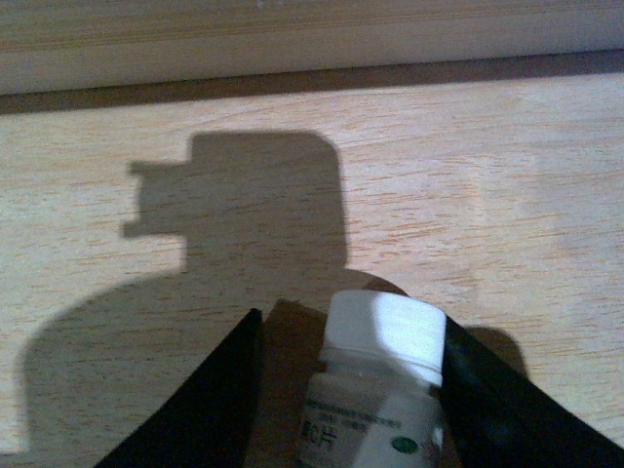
Query: Report the depth value at the medicine bottle seen at [375, 391].
Result: 3.0 inches
Query: The point at [436, 54] or the point at [136, 443], which one's closer?
Result: the point at [136, 443]
Query: Give me the range from the camera to the drawer seen at [293, 195].
Result: 4.7 inches
Query: From this vantage point, how far off is the point at [269, 394]?
Result: 4.0 inches
Query: In this picture, how far from the camera is the point at [276, 257]?
Result: 4.4 inches
